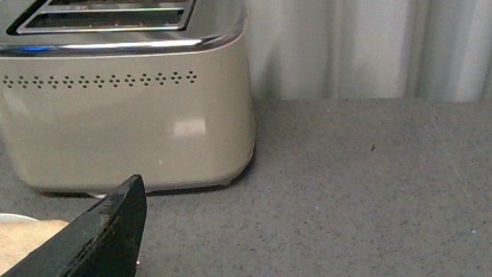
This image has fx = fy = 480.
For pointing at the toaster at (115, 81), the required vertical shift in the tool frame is down.
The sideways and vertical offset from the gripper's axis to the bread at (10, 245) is 20 cm to the left and 18 cm down.
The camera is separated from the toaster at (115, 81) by 41 cm.
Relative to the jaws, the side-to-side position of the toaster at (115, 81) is 16 cm to the left.
